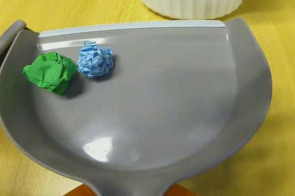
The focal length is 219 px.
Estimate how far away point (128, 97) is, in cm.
16.8
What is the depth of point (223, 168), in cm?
16.2
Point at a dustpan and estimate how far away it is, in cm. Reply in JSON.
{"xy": [143, 104], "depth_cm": 16.4}
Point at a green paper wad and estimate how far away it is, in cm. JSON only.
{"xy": [51, 72], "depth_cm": 17.0}
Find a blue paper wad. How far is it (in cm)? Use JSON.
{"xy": [95, 60], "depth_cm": 17.1}
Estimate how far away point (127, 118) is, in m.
0.160
